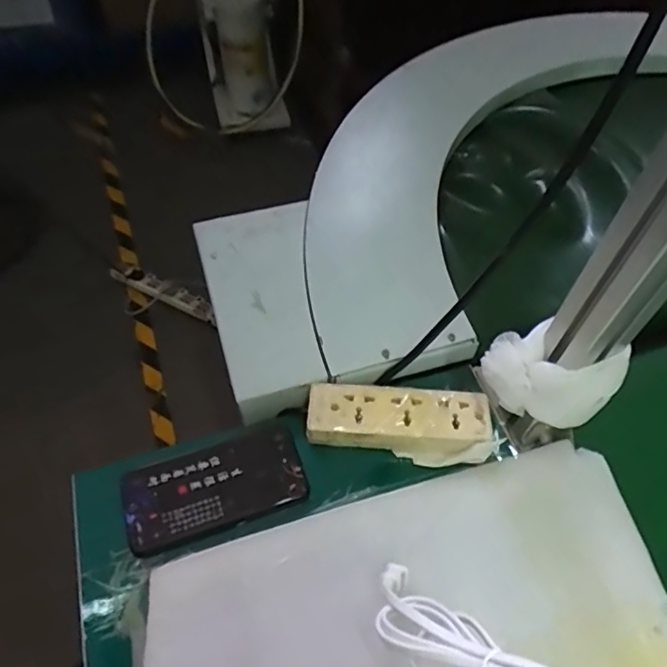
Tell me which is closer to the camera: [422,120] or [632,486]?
[632,486]

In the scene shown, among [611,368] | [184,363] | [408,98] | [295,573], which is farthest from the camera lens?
[184,363]

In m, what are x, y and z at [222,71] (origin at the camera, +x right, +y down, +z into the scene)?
(-0.342, -0.810, 1.688)

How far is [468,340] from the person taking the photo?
55.7 centimetres

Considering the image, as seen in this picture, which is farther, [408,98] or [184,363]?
[184,363]

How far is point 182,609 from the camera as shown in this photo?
17.00 inches

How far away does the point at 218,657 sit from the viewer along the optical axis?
42.1cm

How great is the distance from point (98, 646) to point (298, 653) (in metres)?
0.157

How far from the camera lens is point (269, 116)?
68.90 inches

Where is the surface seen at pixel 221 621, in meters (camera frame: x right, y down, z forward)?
(-0.089, 0.228, 0.433)

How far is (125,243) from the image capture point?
1941 millimetres

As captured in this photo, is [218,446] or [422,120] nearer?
[218,446]

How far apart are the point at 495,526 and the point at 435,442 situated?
86mm

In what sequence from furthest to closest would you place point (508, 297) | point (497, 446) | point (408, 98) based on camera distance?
point (408, 98)
point (508, 297)
point (497, 446)

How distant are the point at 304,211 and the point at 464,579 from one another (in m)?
0.420

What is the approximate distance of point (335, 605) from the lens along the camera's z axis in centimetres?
44.1

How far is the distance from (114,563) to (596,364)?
41.7 cm

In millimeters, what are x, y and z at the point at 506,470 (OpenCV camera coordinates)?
(156, 124, 493)

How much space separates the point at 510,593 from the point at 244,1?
1573 mm

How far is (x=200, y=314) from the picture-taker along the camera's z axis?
165.0 cm

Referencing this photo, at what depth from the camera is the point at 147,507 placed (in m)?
0.479

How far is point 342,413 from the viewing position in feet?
1.665

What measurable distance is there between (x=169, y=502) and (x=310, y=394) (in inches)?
6.14
